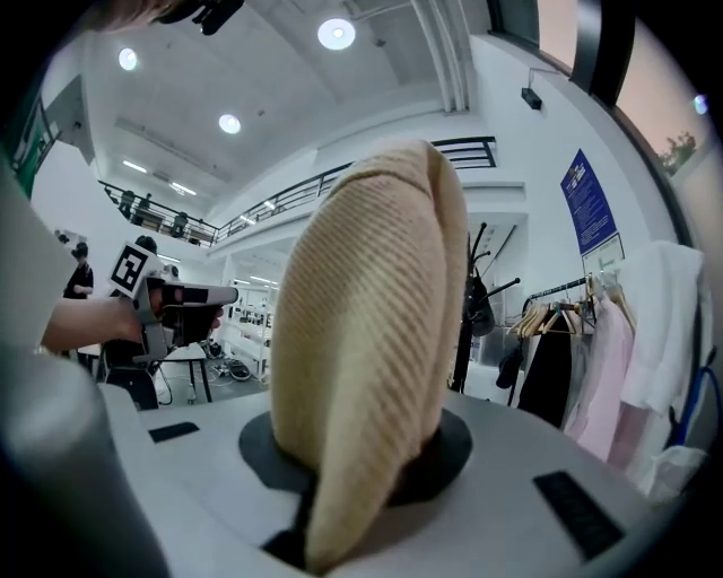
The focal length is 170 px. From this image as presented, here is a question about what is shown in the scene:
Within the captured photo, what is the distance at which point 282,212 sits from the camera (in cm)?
260.5

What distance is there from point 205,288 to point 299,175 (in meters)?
4.259

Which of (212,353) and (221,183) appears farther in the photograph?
(221,183)

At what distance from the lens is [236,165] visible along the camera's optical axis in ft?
12.117

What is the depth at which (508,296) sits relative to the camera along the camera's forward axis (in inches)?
45.01

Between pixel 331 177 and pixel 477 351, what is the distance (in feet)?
10.510

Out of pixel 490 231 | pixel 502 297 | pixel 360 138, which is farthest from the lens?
pixel 360 138

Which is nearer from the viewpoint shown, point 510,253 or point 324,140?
point 510,253

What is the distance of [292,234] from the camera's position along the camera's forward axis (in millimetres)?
2481

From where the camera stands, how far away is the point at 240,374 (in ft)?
7.580

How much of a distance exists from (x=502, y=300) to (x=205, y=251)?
7048 mm

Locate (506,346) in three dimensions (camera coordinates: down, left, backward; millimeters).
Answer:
(436, -1154, -1077)

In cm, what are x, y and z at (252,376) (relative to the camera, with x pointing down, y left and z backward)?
(150.2, 190.5, -252.1)

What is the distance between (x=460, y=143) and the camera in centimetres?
164.2

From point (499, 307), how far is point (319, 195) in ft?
9.604

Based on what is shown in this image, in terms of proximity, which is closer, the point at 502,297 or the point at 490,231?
the point at 502,297

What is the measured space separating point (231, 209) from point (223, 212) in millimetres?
482

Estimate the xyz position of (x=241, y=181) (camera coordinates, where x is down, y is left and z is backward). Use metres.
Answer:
(-3.435, 3.734, -4.130)

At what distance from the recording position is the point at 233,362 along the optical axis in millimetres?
2464

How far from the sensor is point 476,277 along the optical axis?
0.656m

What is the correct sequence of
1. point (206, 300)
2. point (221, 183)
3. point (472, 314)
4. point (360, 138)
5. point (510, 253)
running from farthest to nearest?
1. point (221, 183)
2. point (360, 138)
3. point (510, 253)
4. point (472, 314)
5. point (206, 300)

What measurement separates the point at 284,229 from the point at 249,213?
258.6 centimetres

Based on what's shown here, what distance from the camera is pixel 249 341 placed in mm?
2947
